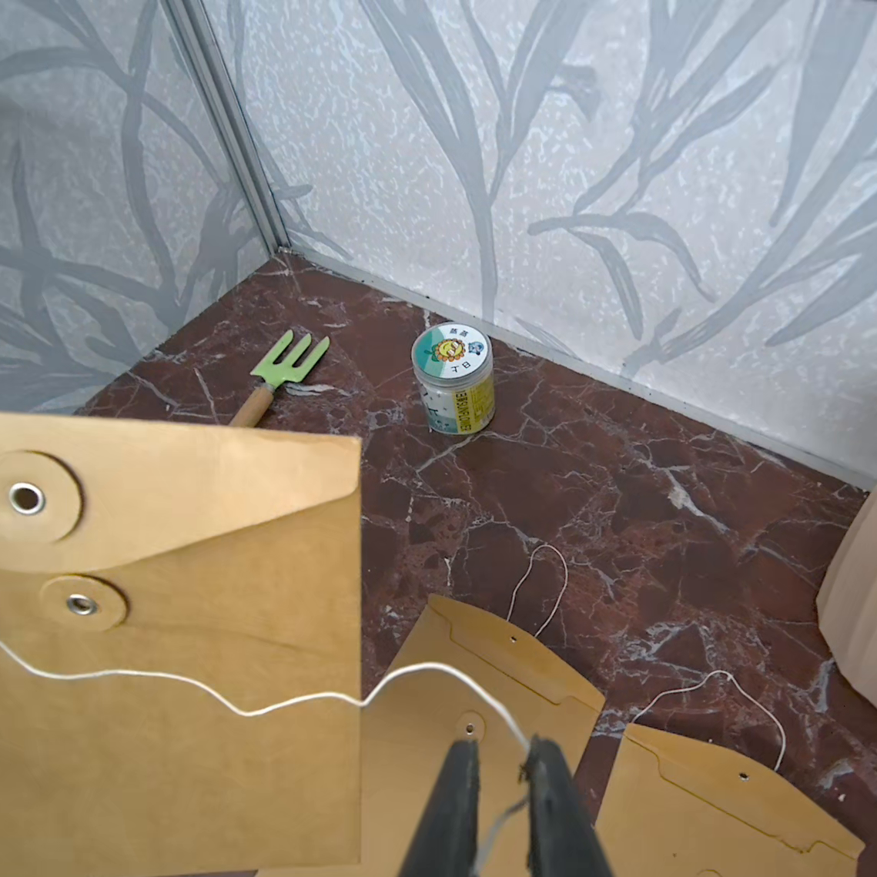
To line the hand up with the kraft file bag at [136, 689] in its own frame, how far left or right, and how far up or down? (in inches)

It's 5.2in to the left and 2.5in down.

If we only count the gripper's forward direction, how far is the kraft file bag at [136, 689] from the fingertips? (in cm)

Roughly 7.0cm.

